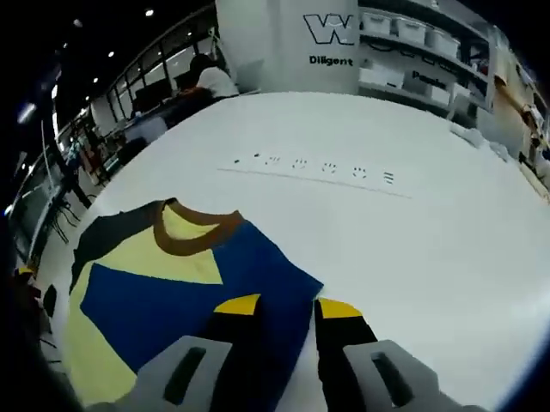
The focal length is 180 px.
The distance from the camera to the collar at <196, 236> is 0.18 meters.
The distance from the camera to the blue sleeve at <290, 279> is 0.14 meters.
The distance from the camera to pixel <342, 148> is 0.27 meters.
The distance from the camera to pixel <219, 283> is 0.14 meters.
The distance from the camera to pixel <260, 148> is 0.30 meters.
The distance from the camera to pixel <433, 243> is 0.14 meters.
